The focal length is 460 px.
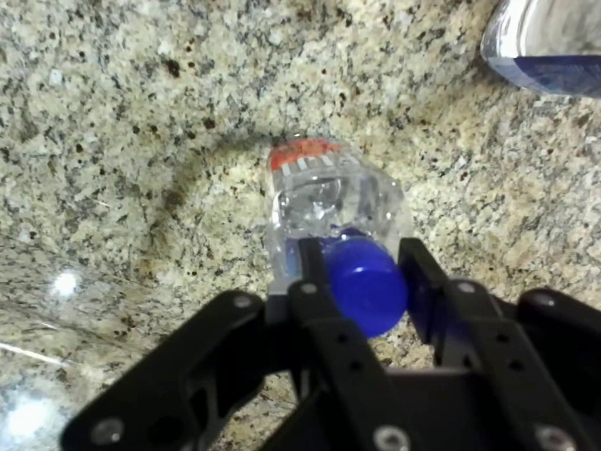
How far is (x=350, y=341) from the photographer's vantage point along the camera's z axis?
0.323 ft

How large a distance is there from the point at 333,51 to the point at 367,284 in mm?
196

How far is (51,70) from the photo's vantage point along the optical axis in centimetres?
29.2

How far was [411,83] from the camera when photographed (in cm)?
31.0

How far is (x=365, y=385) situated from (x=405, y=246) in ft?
0.302

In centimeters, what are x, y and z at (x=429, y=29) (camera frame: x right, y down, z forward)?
(8.3, -12.6, 30.0)

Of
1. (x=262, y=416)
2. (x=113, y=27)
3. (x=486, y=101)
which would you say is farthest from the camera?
(x=486, y=101)

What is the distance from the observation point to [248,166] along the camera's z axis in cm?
32.0

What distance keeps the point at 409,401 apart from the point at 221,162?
0.253 metres

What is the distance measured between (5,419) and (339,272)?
208 mm

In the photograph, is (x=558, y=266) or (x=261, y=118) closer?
(x=261, y=118)

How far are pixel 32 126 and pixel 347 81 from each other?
213 millimetres

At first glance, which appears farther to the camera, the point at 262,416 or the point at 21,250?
the point at 21,250

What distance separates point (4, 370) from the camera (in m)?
0.229

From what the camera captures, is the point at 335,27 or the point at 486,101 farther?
the point at 486,101

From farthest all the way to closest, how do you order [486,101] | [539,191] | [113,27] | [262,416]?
[539,191], [486,101], [113,27], [262,416]

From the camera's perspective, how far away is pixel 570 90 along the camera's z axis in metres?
0.248

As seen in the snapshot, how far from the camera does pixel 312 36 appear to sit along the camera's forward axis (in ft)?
0.971

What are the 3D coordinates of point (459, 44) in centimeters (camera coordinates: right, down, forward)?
(10.3, -11.8, 30.4)

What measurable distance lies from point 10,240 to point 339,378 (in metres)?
0.321

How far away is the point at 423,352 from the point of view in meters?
0.377

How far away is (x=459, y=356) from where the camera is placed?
0.112 m

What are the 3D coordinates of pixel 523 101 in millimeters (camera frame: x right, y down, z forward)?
(150, -84, 318)
